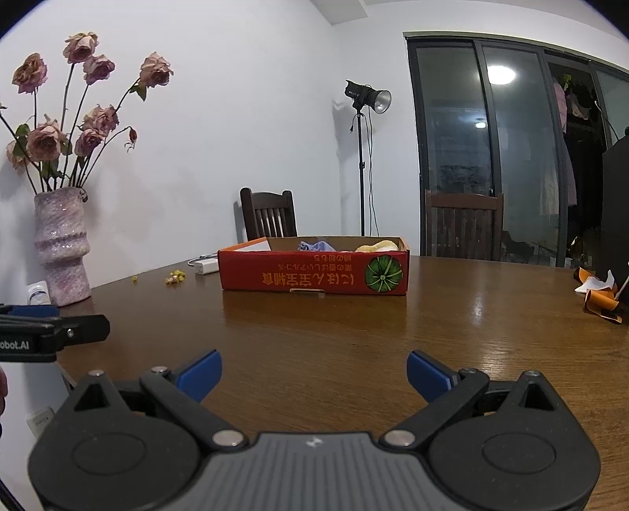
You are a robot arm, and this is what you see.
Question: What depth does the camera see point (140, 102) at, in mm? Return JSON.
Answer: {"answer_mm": 613}

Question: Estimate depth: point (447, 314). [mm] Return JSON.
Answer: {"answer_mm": 351}

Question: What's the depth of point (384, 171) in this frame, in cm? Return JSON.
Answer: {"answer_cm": 195.5}

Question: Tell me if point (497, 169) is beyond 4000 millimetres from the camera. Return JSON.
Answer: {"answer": false}

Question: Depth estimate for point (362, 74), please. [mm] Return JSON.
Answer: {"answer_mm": 1802}

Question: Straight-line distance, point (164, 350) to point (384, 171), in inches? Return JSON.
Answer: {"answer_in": 79.0}

